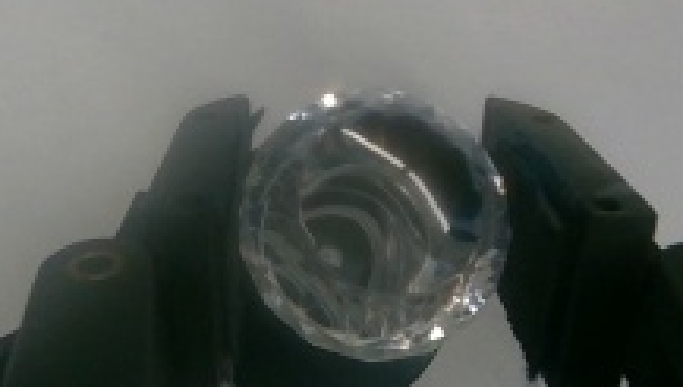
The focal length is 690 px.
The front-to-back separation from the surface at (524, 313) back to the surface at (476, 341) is three inches.
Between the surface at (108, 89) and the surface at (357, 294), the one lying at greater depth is the surface at (108, 89).
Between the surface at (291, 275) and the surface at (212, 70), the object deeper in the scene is the surface at (212, 70).
